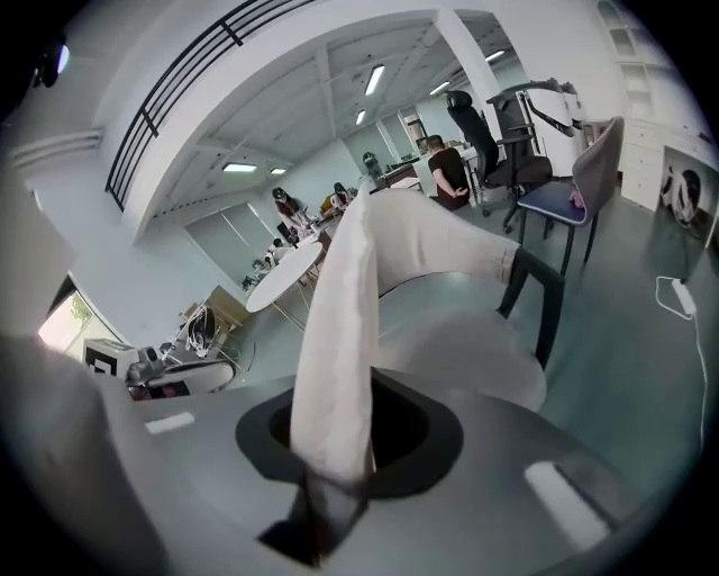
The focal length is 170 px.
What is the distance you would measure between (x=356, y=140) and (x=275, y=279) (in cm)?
618.2

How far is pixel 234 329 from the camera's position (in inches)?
108.96

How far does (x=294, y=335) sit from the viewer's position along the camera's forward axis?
1.590m

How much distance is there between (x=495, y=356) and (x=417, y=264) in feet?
1.013

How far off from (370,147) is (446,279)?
5933 millimetres

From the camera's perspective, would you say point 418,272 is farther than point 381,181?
No

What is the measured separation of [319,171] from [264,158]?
6.667 feet

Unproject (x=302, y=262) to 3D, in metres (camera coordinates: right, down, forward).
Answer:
(-0.247, -0.100, 0.759)

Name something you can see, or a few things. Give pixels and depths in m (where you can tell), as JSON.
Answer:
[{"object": "chair seat", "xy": [460, 338], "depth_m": 0.390}, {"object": "fabric", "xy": [343, 325]}]

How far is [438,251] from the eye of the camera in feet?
1.366

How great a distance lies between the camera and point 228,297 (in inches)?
120.25

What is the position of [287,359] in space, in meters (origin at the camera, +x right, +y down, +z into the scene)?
(-0.612, 0.663, 1.370)

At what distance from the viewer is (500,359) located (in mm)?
292

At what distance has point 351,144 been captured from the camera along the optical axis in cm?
475.4

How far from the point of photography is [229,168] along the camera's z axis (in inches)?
90.48

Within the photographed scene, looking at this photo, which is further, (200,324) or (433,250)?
(200,324)

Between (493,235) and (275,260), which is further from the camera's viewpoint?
(275,260)

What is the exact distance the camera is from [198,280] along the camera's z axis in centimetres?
272.4
